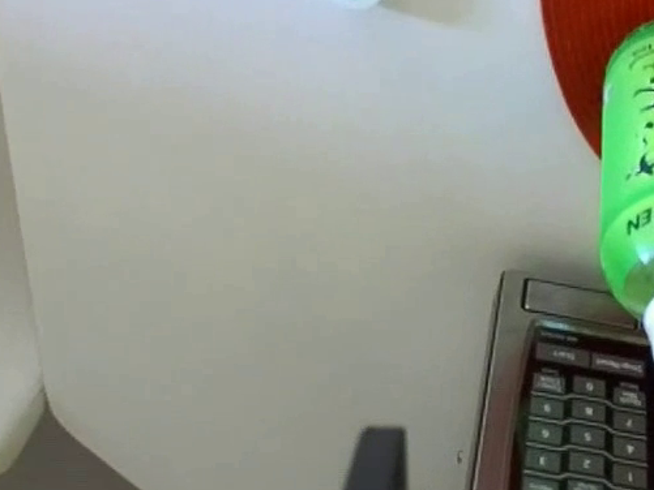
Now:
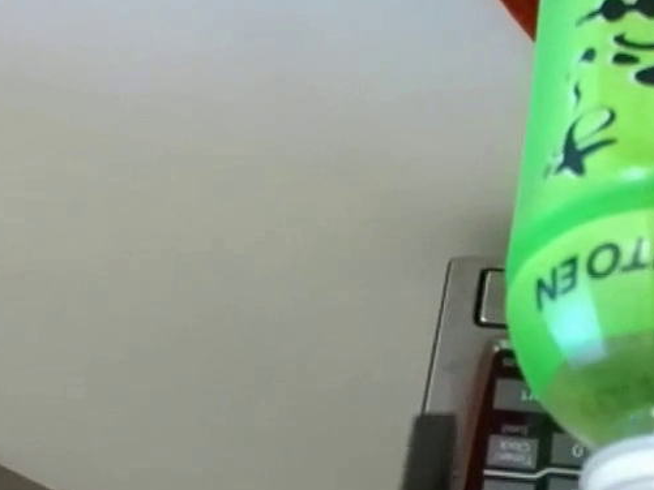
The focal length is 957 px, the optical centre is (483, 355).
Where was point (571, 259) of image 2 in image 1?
[647, 210]
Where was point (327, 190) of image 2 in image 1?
[419, 221]
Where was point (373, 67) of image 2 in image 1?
[475, 139]
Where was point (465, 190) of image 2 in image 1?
[514, 230]
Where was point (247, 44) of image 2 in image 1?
[395, 115]
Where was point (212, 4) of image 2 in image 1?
[381, 87]
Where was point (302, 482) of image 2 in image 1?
[325, 467]
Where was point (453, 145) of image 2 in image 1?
[514, 197]
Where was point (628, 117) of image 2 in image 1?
out of view
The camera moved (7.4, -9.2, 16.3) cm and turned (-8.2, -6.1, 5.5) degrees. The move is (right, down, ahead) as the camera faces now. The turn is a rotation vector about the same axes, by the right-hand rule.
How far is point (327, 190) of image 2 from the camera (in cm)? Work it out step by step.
Same point in image 1: (419, 221)
Lens distortion: small
With the camera's turn undone = (419, 221) rotated by (8.2, 6.1, -5.5) degrees = (501, 80)
Disparity in x = 501 - 327 = 174 px
Pixels from centre = 501 - 483 = 18 px
Depth = (focal length * move right - pixels from centre * move ahead) / disparity = (957 * 7.4 - 18 * 16.3) / 174 = (7081.8 - 293.4) / 174 = 6788.4 / 174 = 39.0 cm
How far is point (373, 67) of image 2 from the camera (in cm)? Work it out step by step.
Same point in image 1: (475, 139)
Lens distortion: small
With the camera's turn undone = (475, 139) rotated by (8.2, 6.1, -5.5) degrees = (551, -15)
Disparity in x = 551 - 373 = 178 px
Pixels from centre = 551 - 483 = 68 px
Depth = (focal length * move right - pixels from centre * move ahead) / disparity = (957 * 7.4 - 68 * 16.3) / 178 = (7081.8 - 1108.4) / 178 = 5973.4 / 178 = 33.6 cm
